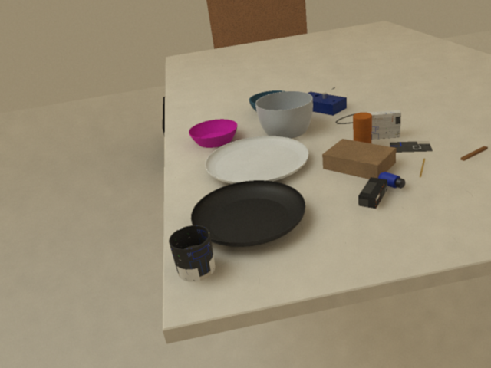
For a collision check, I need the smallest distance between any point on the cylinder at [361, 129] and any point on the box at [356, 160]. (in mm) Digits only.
20

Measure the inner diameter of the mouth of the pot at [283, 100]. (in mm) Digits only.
142

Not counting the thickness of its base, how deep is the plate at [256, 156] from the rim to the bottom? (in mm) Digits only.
14

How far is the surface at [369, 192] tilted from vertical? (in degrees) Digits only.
89

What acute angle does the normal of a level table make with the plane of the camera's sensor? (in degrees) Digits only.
28

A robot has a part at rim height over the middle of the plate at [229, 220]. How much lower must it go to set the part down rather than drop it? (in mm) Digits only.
24

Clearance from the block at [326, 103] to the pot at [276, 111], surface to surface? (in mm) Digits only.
76

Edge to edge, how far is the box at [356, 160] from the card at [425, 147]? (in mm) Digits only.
45

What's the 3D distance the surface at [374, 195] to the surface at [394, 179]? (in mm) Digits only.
74

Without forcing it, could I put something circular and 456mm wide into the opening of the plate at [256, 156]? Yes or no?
no

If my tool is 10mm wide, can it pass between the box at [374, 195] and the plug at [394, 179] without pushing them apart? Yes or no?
no

